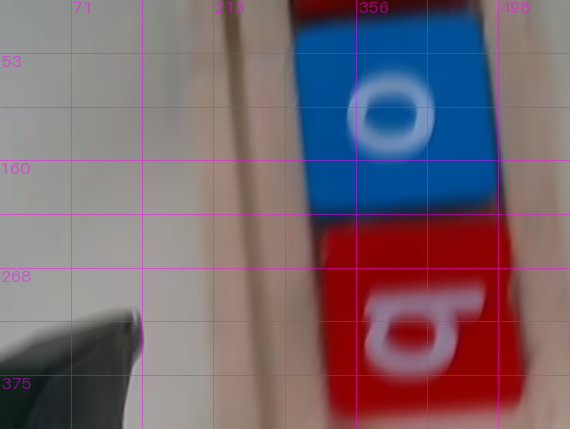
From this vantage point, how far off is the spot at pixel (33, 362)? 0.078m from the camera.
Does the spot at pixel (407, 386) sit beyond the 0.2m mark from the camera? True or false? False
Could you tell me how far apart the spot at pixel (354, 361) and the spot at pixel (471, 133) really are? Around 0.043m, point to point.
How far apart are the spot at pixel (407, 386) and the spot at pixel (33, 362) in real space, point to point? About 0.061m.
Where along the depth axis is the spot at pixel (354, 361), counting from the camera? It's roughly 0.116m from the lens.
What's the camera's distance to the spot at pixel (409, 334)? Estimated at 0.116m.
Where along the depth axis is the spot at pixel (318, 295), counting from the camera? I'd say 0.123m.
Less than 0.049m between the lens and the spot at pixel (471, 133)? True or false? False
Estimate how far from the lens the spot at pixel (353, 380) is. Its depth is about 0.116m.
